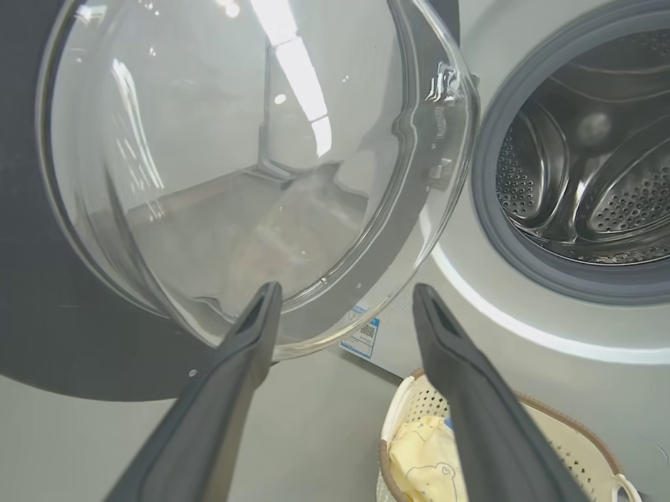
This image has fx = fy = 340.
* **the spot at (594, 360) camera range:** 44.0 centimeters
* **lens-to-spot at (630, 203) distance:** 66.2 centimeters
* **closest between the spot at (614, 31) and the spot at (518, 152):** The spot at (614, 31)
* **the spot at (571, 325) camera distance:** 46.0 centimeters
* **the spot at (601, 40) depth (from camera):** 33.2 centimeters
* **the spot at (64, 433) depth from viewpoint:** 51.5 centimeters
